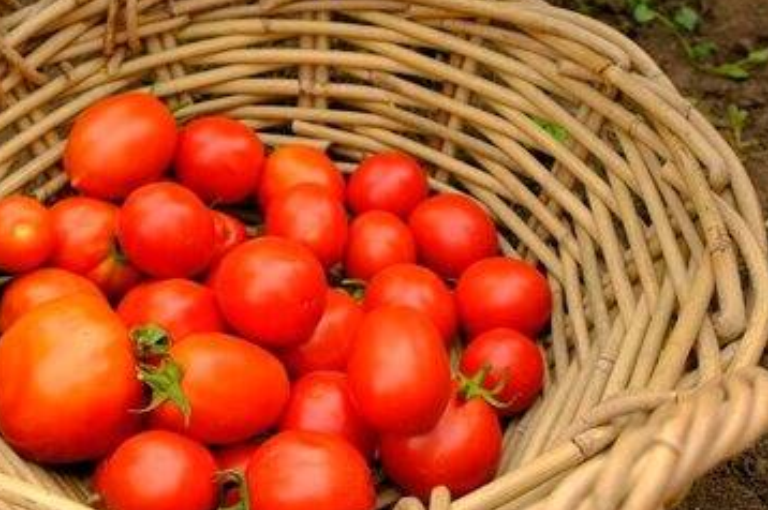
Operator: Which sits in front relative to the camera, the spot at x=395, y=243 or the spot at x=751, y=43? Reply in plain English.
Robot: The spot at x=395, y=243, by the look of it.
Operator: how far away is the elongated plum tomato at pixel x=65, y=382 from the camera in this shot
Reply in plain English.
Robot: Looks like 82.4cm.
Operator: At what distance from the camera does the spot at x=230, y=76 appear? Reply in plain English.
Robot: Roughly 99.3cm from the viewpoint.
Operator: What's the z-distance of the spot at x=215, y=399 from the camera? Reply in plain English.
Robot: I'd estimate 83.8cm.
